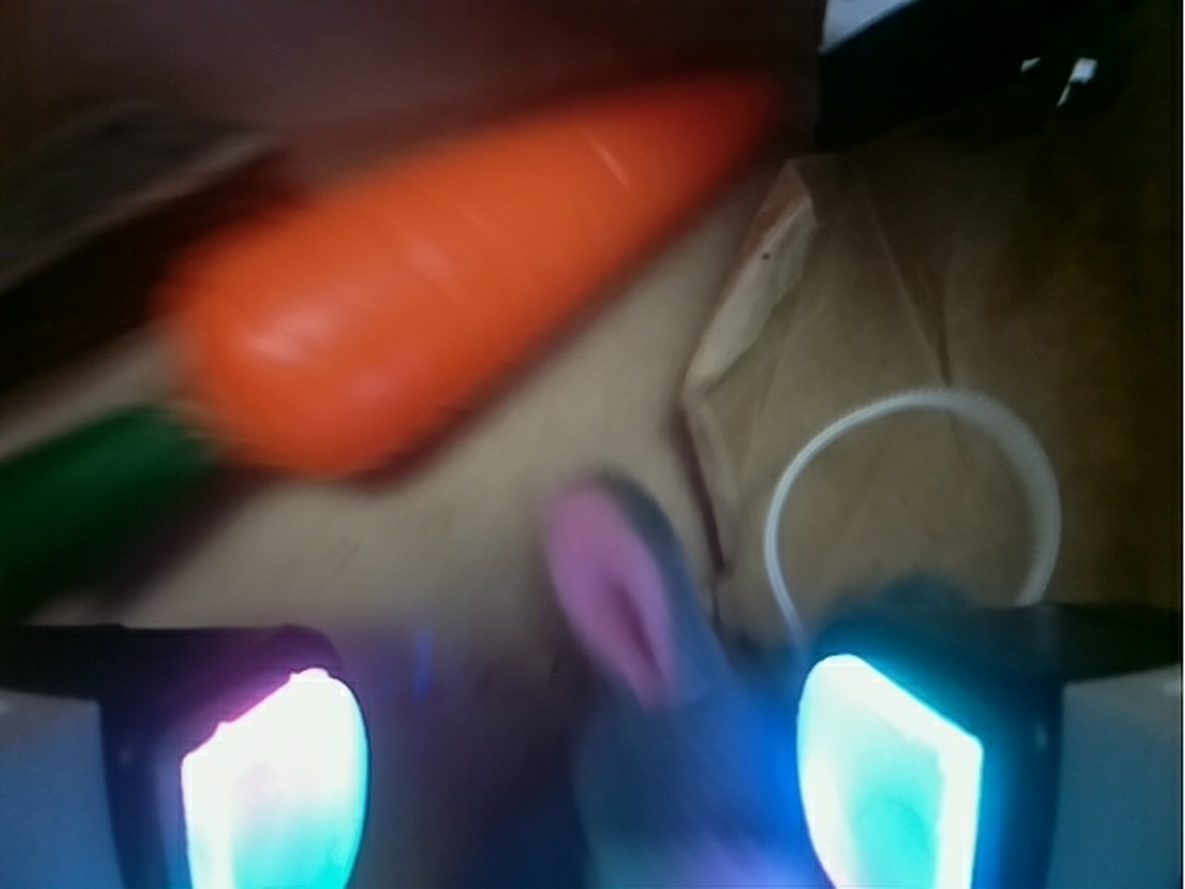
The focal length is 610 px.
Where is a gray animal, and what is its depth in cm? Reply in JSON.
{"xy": [674, 771], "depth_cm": 9.3}
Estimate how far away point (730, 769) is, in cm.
9.5
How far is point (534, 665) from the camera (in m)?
0.090
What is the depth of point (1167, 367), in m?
0.084
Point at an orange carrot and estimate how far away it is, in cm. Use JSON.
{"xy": [443, 269], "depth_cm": 7.6}
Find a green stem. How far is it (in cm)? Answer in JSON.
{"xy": [86, 493], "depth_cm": 7.5}
